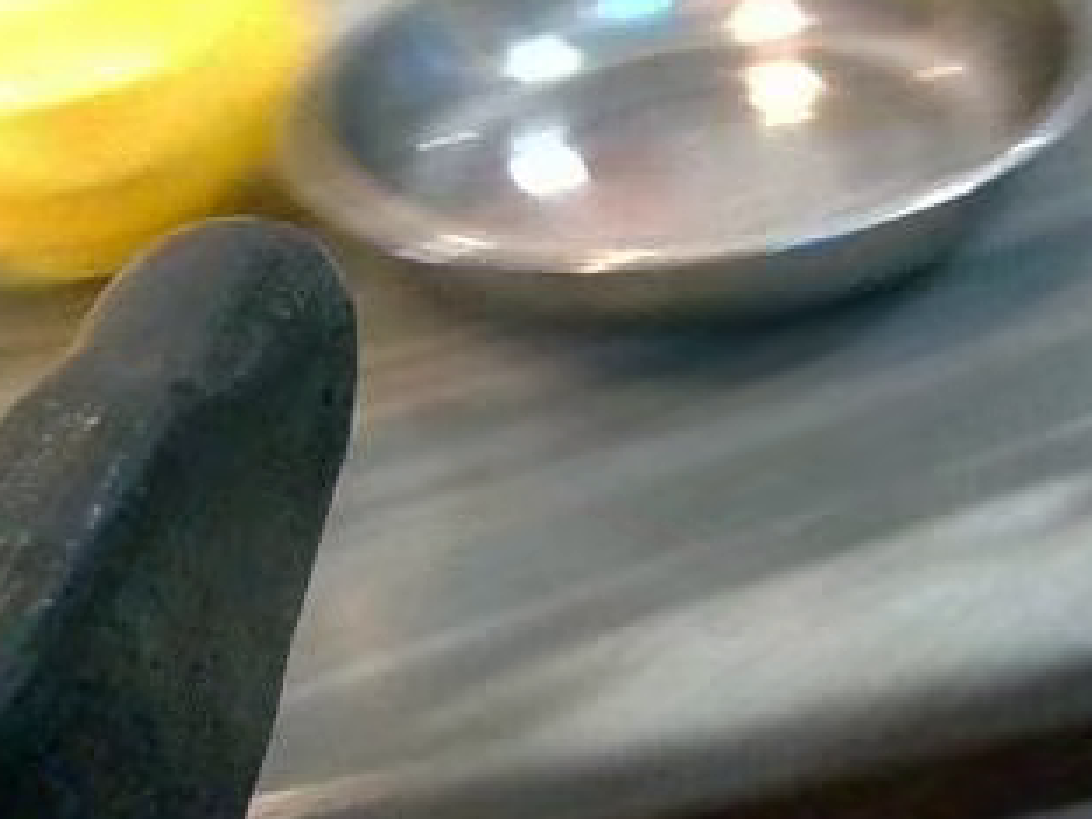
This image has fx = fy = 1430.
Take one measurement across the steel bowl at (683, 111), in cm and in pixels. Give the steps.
Real span ≈ 14.9 cm
Endpoints: (294, 121), (1085, 101)
Apparent span = √((1085 − 294)² + (121 − 101)²) = 791 px
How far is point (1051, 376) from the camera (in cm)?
23.6
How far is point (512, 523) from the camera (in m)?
0.220
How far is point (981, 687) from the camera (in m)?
0.191
